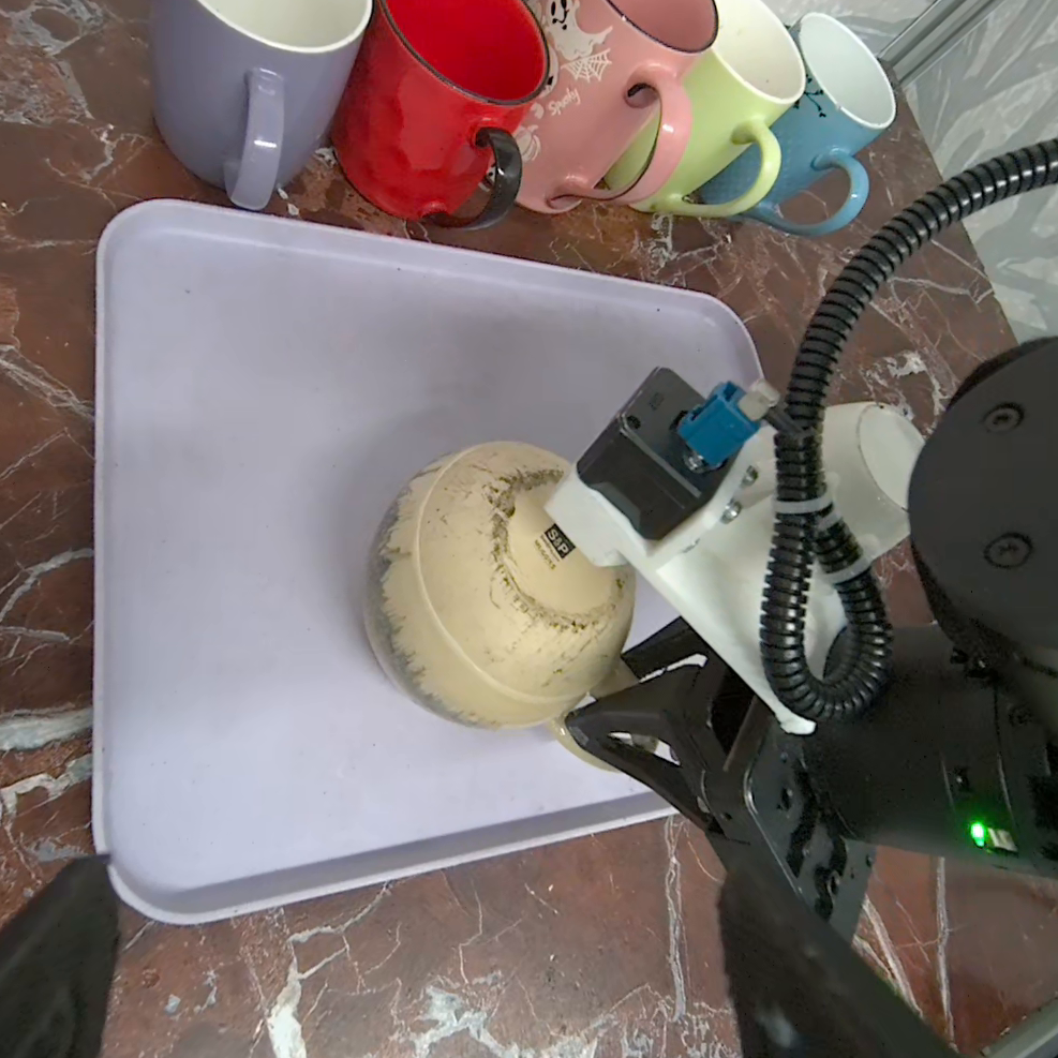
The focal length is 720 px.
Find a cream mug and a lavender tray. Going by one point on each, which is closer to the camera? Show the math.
Cream mug: pixel (493, 586), depth ≈ 23.8 cm
Lavender tray: pixel (293, 385), depth ≈ 32.7 cm
Compare the depths: 23.8 < 32.7
Closer: cream mug
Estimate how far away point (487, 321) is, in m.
0.39
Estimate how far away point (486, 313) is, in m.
0.39
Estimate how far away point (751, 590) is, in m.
0.19
